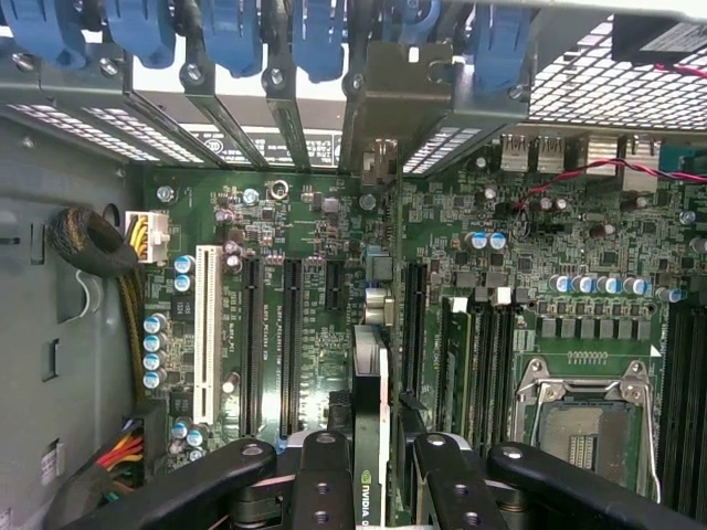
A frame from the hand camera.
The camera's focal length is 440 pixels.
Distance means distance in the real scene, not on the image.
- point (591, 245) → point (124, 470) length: 251 millimetres.
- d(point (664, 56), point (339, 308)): 162 millimetres.
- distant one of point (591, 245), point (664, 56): Point (591, 245).
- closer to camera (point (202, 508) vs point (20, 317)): Point (202, 508).
